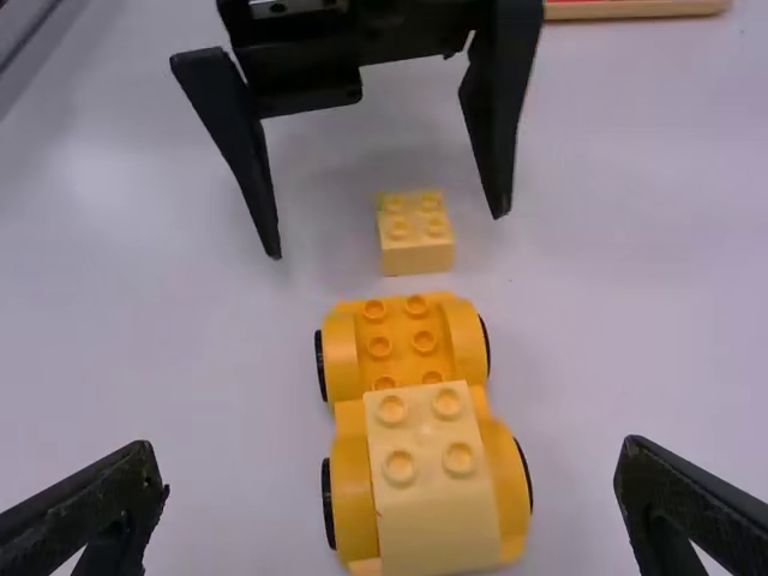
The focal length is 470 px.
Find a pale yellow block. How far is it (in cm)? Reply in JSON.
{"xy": [430, 474], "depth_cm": 12.4}
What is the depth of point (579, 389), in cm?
18.0
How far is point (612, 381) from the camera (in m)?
0.18
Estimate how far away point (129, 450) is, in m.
0.09
